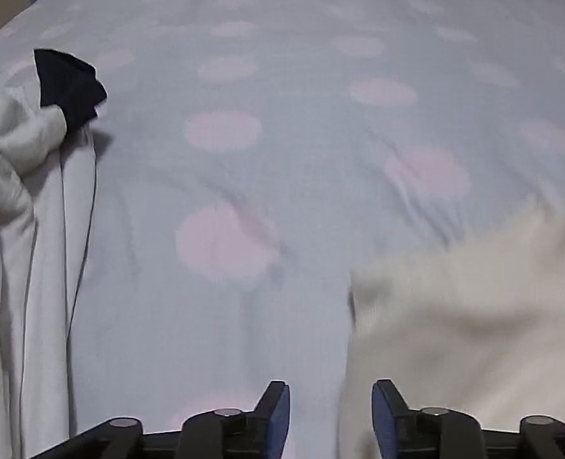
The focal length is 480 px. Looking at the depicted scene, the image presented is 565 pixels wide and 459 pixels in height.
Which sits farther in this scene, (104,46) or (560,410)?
(104,46)

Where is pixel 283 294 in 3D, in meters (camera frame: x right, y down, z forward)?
(0.001, 0.040, 0.293)

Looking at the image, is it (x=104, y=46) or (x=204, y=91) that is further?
(x=104, y=46)

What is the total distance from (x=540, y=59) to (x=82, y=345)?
0.709 m

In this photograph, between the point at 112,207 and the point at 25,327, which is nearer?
the point at 25,327

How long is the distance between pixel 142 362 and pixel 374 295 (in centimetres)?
13.9

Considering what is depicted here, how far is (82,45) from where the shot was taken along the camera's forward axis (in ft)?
2.195

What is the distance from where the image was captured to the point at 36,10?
0.920 meters

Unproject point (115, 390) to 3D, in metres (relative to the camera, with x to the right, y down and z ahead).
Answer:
(-0.094, 0.087, 0.245)

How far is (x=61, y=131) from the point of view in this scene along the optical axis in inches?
13.97

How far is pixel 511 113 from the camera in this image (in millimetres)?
480

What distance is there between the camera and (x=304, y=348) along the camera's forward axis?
264 millimetres

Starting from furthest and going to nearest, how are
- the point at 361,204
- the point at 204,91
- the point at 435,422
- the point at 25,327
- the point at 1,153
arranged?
the point at 204,91, the point at 361,204, the point at 1,153, the point at 25,327, the point at 435,422

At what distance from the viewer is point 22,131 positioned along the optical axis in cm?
31.6

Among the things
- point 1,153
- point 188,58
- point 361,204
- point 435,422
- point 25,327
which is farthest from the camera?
point 188,58

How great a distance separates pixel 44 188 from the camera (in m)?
0.342

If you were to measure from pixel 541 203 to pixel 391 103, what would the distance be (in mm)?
190

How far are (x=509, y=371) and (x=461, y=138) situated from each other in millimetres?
258

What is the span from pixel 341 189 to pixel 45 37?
686 mm

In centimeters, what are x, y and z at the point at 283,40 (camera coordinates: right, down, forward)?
(-0.3, -25.7, 61.6)

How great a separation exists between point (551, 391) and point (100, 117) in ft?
1.556

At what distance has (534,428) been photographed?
84 mm

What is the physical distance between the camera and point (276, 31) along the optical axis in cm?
64.5
